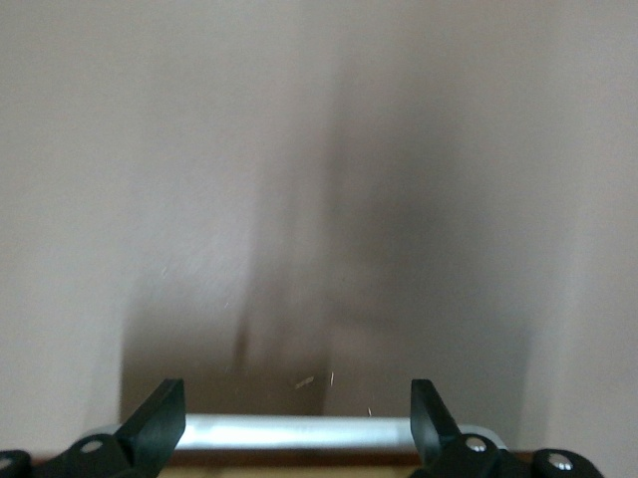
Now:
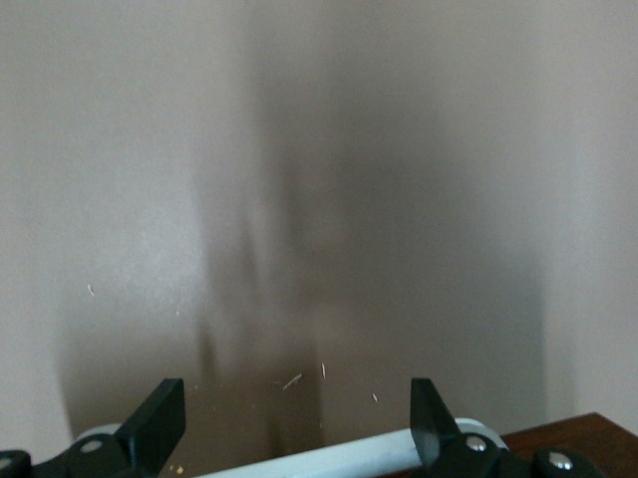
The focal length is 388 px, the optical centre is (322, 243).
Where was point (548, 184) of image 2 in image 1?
[548, 262]
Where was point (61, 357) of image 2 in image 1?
[129, 320]
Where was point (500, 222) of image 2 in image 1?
[502, 286]
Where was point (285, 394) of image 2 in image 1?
[296, 392]
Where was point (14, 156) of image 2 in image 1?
[134, 160]
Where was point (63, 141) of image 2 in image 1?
[172, 155]
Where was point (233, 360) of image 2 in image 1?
[261, 354]
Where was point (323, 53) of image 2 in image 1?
[383, 124]
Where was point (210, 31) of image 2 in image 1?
[300, 93]
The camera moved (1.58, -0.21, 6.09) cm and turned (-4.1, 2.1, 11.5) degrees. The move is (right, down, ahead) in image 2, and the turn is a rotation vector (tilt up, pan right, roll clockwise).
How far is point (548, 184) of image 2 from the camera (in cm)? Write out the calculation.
In image 1: (548, 262)
Lens distortion: small
With the camera's turn undone = (548, 262) rotated by (4.1, -2.1, -11.5) degrees = (527, 191)
Disparity in x = 527 − 548 = -21 px
Pixels from centre = 527 − 322 = 205 px
Depth = (focal length × move right − pixels from centre × move ahead) / disparity = (388 × 1.58 − 205 × 6.09) / (-21) = (613.04 − 1248.45) / (-21) = -635.41 / (-21) = 30.3 cm
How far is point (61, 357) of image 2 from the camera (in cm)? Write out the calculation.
In image 1: (129, 320)
Lens distortion: small
With the camera's turn undone = (129, 320) rotated by (4.1, -2.1, -11.5) degrees = (131, 331)
Disparity in x = 131 − 61 = 70 px
Pixels from centre = 131 − 322 = -191 px
Depth = (focal length × move right − pixels from centre × move ahead) / disparity = (388 × 1.58 − (-191) × 6.09) / 70 = (613.04 − (-1163.19)) / 70 = 1776.23 / 70 = 25.4 cm
